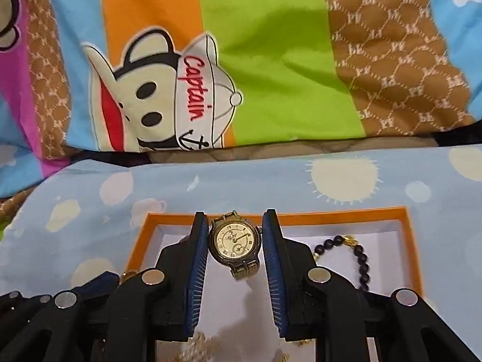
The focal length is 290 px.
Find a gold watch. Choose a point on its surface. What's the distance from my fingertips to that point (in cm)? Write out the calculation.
Where the fingertips would meet: pixel (238, 230), depth ~ 12.9 cm
Gold watch: pixel (235, 240), depth ~ 11.6 cm
Forward = object depth - fingertip depth = 11.6 - 12.9 = -1.3 cm
Right of the fingertips ~ -0.1 cm
Down from the fingertips ~ 0.1 cm
Distance = sqrt(forward**2 + right**2 + down**2) = sqrt((-1.3)**2 + (-0.1)**2 + 0.1**2) = 1.3 cm
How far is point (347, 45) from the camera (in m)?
0.307
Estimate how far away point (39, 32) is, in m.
0.401
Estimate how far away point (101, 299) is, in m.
0.069
